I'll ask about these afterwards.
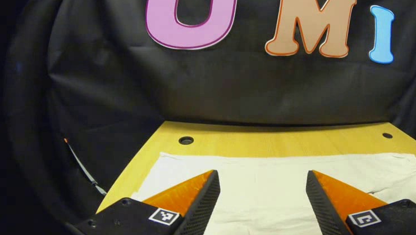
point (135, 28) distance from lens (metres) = 0.475
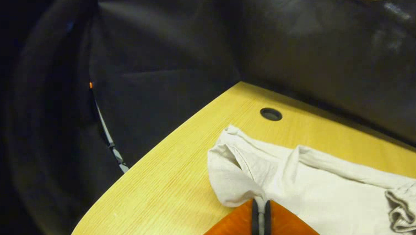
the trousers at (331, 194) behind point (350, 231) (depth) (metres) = 0.044
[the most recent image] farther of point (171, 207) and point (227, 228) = point (171, 207)
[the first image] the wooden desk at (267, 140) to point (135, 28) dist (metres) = 0.588
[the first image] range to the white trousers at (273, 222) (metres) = 0.284
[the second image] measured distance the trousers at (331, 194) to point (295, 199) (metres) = 0.047
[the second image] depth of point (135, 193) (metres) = 0.175
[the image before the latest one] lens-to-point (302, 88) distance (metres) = 0.489
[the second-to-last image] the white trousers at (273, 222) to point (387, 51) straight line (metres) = 0.710
